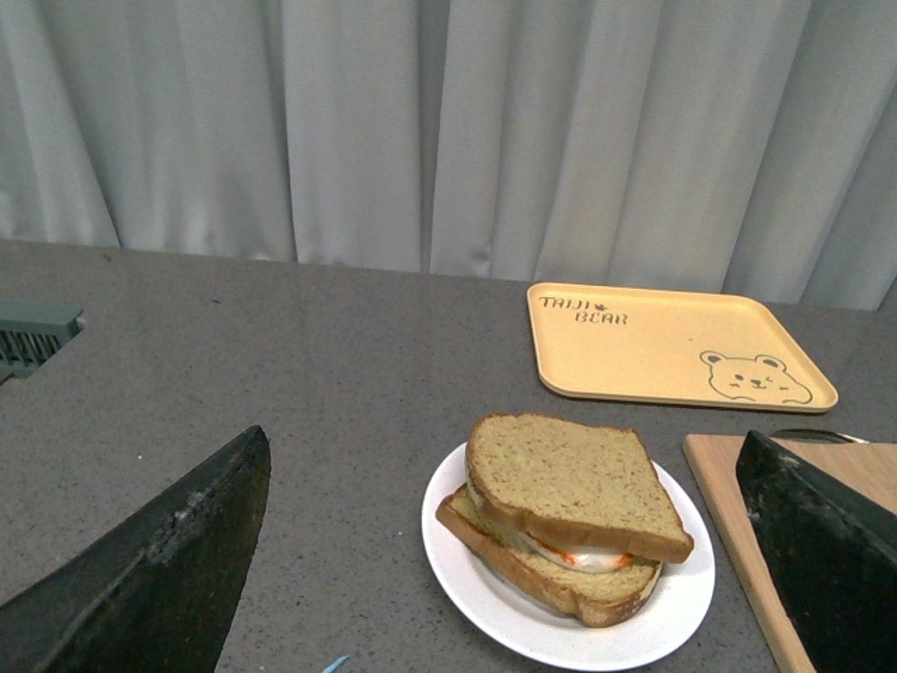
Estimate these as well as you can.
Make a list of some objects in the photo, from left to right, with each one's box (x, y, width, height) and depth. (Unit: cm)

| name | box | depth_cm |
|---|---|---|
| gray curtain | [0, 0, 897, 308] | 63.1 |
| white plate | [422, 444, 293, 228] | 34.6 |
| bread sandwich | [436, 414, 258, 213] | 33.6 |
| yellow tray | [527, 283, 311, 131] | 63.7 |

